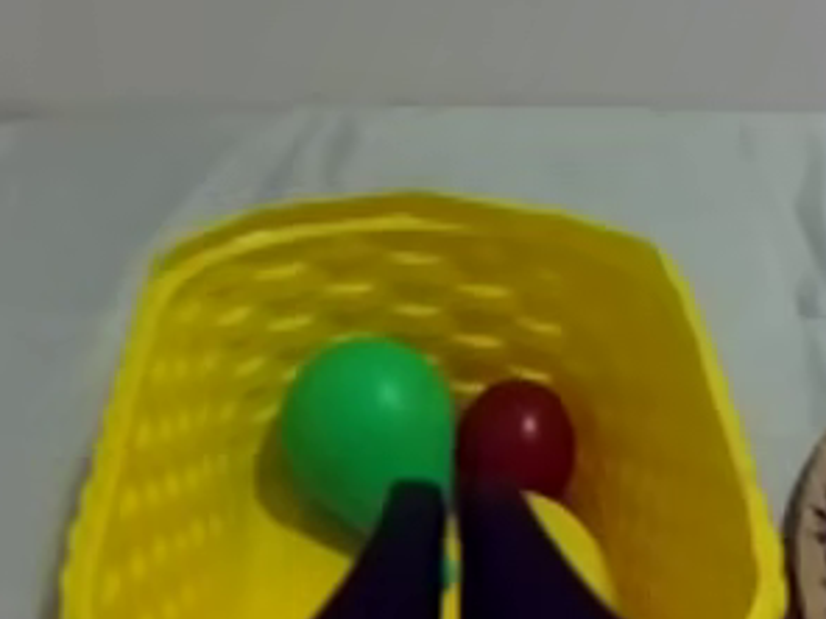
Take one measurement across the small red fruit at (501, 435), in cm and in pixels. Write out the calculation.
Real size ≈ 4.3 cm
Opposite edges: (457, 432), (574, 442)
Size in the image = √((574 - 457)² + (442 - 432)²) = 117 px
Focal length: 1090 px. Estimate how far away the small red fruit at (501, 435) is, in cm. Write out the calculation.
Distance = focal length × real size / size in the image = 1090 × 4.3 / 117 = 40.1 cm
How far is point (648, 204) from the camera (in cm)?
57.4
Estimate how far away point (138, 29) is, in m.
0.665
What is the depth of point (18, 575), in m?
0.380
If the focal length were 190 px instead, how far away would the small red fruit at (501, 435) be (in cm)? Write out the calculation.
Distance = focal length × real size / size in the image = 190 × 4.3 / 117 = 7.0 cm
